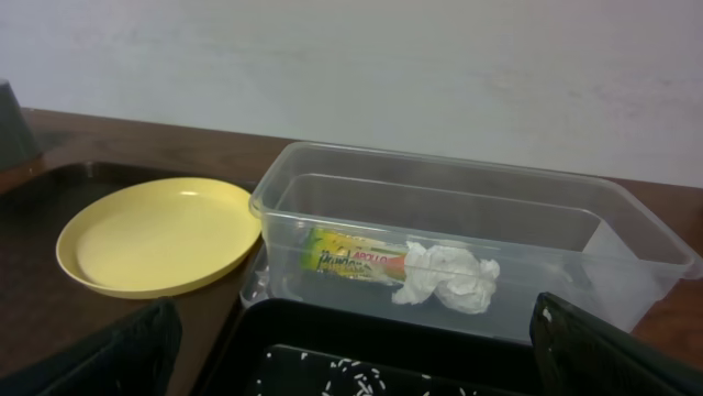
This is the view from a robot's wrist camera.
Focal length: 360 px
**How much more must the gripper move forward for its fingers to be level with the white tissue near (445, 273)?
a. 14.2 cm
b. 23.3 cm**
a. 14.2 cm

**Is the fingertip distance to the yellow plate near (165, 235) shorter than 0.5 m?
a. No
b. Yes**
b. Yes

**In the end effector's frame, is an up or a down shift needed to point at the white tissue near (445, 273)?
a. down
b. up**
a. down

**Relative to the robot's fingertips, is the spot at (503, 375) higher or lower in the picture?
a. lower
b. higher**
a. lower

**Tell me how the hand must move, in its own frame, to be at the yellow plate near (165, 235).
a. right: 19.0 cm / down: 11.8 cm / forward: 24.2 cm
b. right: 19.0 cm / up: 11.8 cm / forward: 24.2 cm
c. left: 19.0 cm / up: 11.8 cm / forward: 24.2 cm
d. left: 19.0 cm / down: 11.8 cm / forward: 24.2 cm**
d. left: 19.0 cm / down: 11.8 cm / forward: 24.2 cm

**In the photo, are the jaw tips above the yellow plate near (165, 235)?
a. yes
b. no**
b. no

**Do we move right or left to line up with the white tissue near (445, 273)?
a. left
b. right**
b. right

